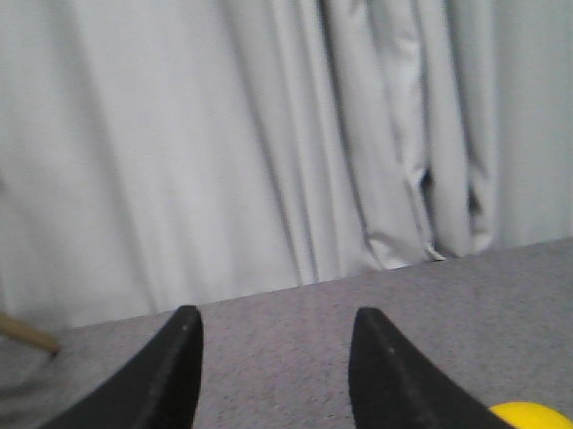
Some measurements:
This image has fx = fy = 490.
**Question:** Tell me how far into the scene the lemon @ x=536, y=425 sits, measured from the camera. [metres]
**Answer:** about 0.312 metres

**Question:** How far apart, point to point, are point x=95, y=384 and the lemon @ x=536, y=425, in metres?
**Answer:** about 0.424 metres

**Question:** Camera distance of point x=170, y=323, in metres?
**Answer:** about 0.101 metres

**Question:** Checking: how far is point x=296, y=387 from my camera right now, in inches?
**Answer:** about 19.1 inches

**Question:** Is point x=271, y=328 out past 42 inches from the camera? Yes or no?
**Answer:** no

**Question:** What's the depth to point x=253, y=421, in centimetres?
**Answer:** about 45.2 centimetres

